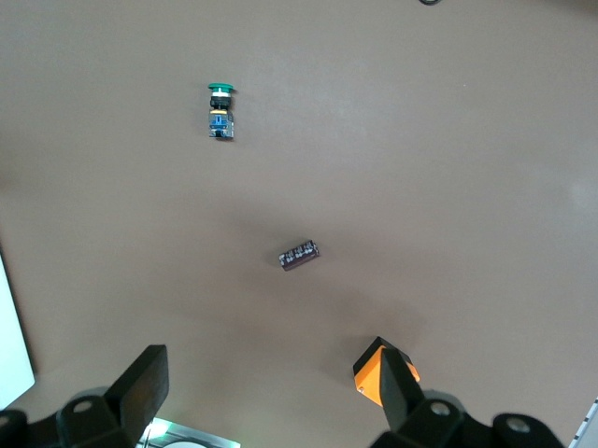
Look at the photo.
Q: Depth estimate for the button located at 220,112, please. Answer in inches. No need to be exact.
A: 21 inches
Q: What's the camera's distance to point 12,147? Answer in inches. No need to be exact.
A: 23 inches
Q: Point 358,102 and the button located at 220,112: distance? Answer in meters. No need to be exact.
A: 0.21 meters
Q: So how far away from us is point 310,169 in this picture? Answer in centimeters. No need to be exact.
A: 58 centimeters
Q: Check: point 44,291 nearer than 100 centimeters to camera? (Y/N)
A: Y
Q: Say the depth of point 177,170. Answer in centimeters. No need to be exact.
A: 59 centimeters
